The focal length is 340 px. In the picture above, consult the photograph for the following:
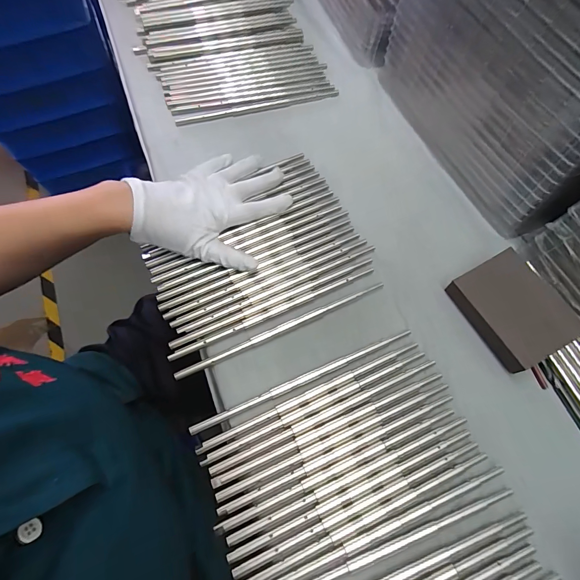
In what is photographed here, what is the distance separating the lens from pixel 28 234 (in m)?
0.29

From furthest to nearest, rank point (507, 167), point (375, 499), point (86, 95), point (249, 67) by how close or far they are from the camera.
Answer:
point (86, 95), point (249, 67), point (507, 167), point (375, 499)

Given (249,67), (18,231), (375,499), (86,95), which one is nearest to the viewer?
(375,499)

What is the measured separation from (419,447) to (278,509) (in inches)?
4.85

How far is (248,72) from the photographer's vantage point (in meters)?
0.46

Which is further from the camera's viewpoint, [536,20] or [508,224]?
[508,224]

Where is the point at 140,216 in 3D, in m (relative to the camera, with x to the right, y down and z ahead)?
(-0.133, -0.065, 0.304)

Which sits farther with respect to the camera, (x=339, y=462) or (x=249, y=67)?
(x=249, y=67)

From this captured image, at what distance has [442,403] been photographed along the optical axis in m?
0.30

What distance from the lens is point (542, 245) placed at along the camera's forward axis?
1.093 ft

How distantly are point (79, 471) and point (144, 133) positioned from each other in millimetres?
386

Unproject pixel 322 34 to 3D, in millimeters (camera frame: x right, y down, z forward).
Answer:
(47, -372, 499)

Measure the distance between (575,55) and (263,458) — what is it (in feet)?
1.28

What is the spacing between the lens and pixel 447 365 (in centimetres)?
31.3

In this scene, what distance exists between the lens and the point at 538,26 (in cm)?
27.1

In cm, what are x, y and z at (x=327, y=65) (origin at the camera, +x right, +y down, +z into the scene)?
(5.2, -30.8, 46.9)

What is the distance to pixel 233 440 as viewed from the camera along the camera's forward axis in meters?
0.28

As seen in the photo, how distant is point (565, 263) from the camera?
320 millimetres

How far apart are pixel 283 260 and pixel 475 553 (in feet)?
0.94

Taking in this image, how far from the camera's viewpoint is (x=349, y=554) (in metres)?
0.25

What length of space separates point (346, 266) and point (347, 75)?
0.29 meters

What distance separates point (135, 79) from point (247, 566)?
563 millimetres

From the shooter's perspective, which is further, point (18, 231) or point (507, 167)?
point (507, 167)
